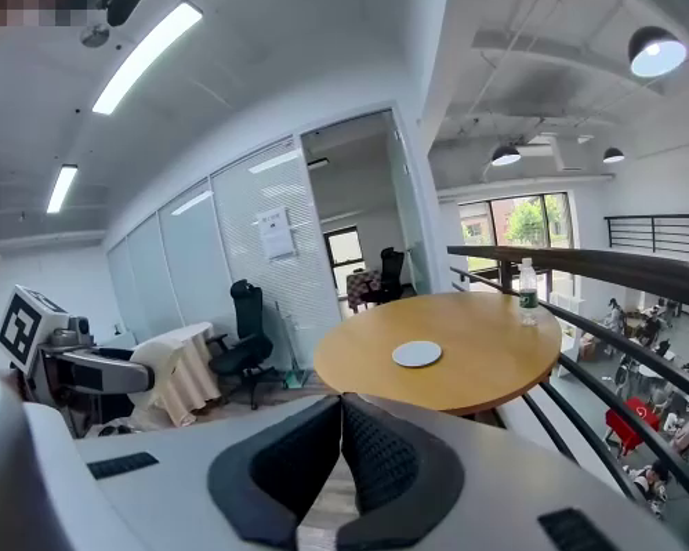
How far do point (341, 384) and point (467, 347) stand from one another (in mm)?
407

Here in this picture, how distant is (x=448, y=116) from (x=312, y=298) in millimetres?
3995

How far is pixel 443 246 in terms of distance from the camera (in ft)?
5.470

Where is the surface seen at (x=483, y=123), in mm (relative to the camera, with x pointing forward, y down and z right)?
(3245, -3120, 2788)

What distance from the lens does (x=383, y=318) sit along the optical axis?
1051 mm

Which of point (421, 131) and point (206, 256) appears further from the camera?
point (206, 256)

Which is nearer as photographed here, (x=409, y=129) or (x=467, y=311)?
(x=467, y=311)

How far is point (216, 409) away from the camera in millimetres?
1573

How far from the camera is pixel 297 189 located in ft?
6.144

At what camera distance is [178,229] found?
2.211 m

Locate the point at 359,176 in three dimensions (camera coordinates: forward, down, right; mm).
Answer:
(4398, -2207, 332)

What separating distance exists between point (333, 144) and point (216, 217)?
273.0cm

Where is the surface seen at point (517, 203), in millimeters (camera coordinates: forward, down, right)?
(4324, -1911, 4408)

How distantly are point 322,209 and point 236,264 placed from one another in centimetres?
296.7

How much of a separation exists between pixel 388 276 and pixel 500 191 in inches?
147.30

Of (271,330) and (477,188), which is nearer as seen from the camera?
(271,330)

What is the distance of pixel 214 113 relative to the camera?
1.910 m

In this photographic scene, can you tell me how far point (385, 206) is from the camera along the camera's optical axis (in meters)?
4.527

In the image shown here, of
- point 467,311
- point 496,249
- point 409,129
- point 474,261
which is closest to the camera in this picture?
point 467,311

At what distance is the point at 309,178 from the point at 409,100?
1.178m

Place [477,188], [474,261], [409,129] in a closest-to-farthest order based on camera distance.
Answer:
[409,129] < [477,188] < [474,261]

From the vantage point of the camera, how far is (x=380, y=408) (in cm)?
8.8

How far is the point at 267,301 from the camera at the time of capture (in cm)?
206.4
